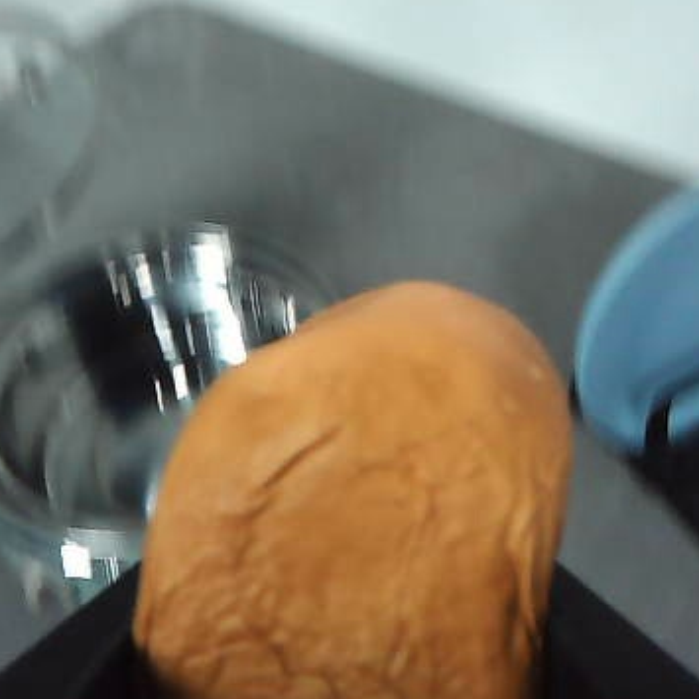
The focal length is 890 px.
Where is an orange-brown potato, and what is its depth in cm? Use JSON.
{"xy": [355, 526], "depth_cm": 8.5}
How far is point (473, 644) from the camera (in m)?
0.086
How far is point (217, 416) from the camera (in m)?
0.090
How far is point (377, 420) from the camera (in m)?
0.087
